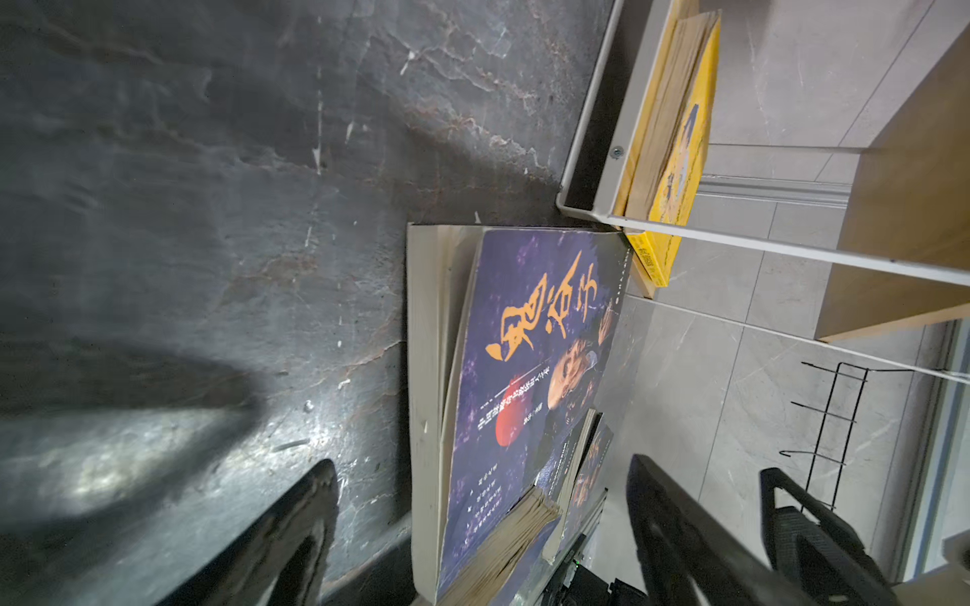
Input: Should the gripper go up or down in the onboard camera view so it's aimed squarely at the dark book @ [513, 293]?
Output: up
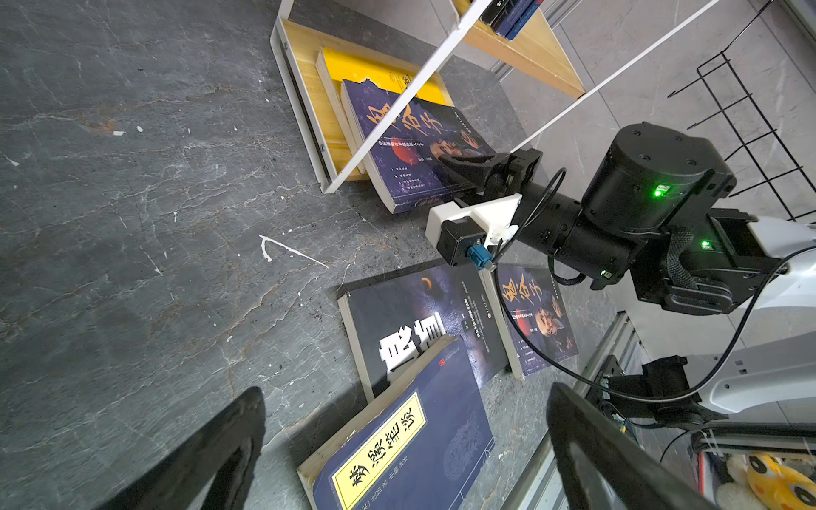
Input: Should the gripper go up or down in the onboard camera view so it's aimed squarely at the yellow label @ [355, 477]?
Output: down
